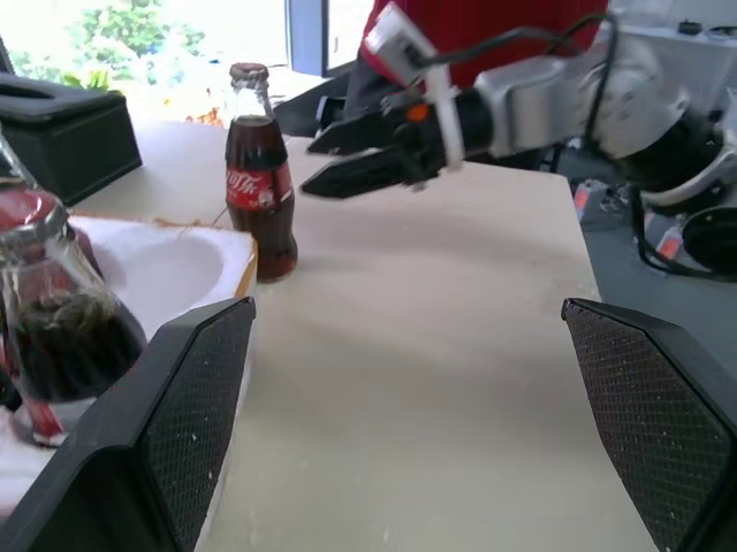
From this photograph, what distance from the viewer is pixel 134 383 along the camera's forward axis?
64mm

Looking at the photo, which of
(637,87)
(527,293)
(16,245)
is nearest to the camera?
(16,245)

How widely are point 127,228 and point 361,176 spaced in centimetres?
16.1

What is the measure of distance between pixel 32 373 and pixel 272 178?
0.221 meters

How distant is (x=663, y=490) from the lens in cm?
6.8

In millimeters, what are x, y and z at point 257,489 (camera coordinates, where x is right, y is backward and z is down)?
(-63, -256, 120)

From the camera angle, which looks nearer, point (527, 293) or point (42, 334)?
point (42, 334)

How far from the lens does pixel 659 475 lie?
0.228 feet

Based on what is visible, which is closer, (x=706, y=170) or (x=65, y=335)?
(x=65, y=335)

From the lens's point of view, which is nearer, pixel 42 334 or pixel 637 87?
pixel 42 334

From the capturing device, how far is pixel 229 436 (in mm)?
84

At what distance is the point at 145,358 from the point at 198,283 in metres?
0.202

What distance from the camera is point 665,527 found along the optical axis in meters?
0.068

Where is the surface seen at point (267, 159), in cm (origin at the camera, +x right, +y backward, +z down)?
(-7.7, -34.7, -9.1)

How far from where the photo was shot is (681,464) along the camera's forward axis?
6.5 cm

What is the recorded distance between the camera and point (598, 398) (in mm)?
88

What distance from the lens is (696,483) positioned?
62 millimetres

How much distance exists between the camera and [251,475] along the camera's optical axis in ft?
0.857

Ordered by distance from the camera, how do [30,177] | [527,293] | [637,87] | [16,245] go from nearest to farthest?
1. [16,245]
2. [30,177]
3. [637,87]
4. [527,293]

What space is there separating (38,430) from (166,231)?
14.1 centimetres

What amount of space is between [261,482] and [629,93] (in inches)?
13.37

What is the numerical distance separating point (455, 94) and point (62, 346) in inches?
11.05

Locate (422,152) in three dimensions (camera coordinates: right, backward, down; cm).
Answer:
(3.8, -32.1, -8.9)
